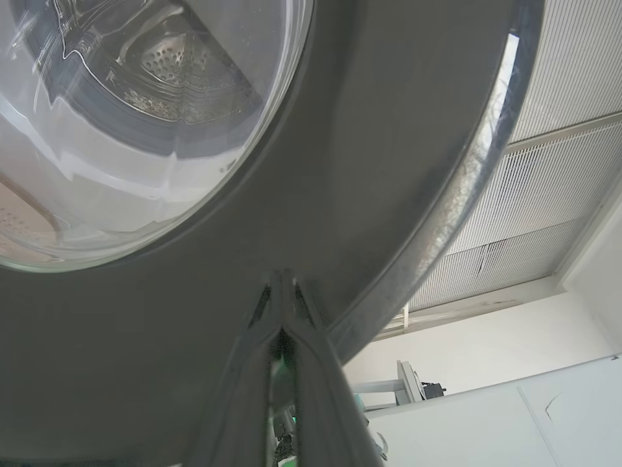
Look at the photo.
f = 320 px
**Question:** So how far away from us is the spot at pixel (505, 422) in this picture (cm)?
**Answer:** It's about 123.8 cm away.

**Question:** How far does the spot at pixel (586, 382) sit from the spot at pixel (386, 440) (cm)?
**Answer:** It's about 83.7 cm.

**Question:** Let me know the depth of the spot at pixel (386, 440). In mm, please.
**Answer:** Estimated at 1257 mm.

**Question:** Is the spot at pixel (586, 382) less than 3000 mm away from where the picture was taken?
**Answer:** Yes

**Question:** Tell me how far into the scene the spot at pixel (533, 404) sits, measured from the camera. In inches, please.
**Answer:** Approximately 49.7 in.

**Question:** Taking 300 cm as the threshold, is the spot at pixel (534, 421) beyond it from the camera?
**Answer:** No

